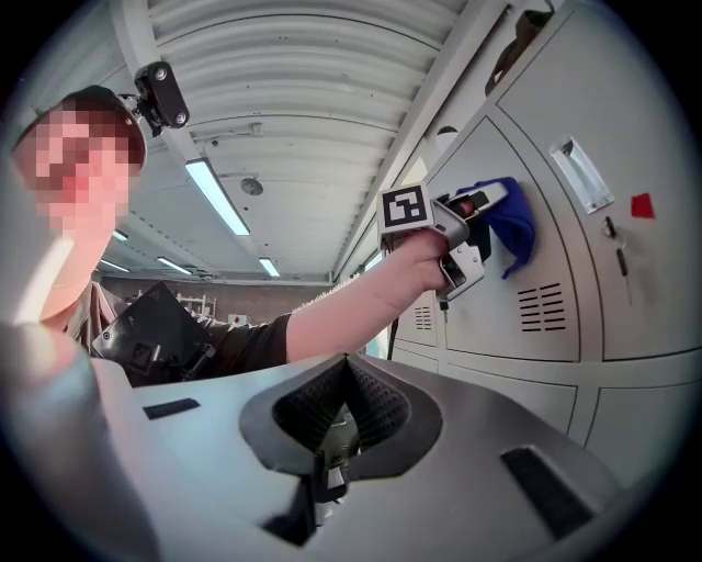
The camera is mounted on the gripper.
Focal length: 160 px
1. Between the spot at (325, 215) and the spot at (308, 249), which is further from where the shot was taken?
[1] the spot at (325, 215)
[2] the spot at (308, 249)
2
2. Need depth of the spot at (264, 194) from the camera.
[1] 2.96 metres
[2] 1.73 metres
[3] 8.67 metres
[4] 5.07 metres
2
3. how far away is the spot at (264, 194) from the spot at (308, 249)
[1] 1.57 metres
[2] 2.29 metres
1
